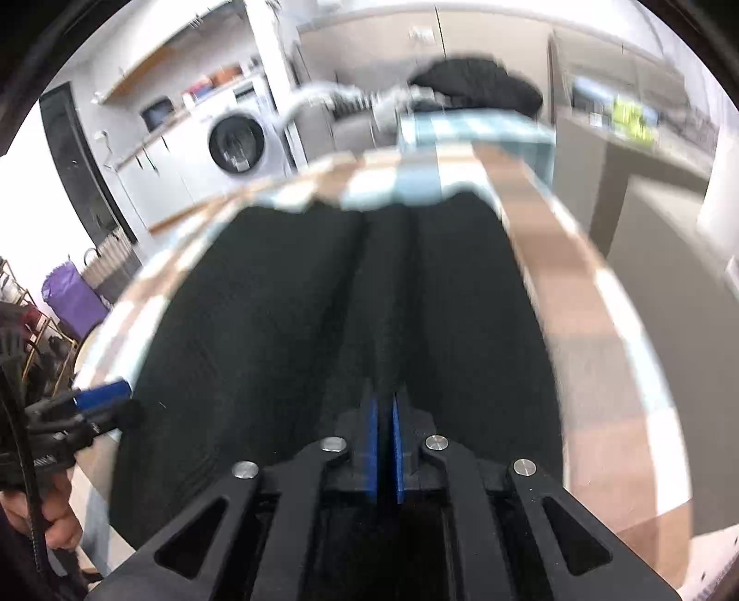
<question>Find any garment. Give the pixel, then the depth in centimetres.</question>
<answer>(259, 323), 18.5 cm</answer>
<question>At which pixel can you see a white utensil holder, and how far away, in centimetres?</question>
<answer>I can't tell, because I don't see any white utensil holder.</answer>
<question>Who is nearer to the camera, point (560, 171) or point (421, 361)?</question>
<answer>Should be point (421, 361).</answer>
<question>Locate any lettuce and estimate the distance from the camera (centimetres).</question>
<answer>I don't see the lettuce anywhere in the frame.</answer>
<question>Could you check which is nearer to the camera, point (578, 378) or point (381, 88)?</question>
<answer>Going with point (578, 378).</answer>
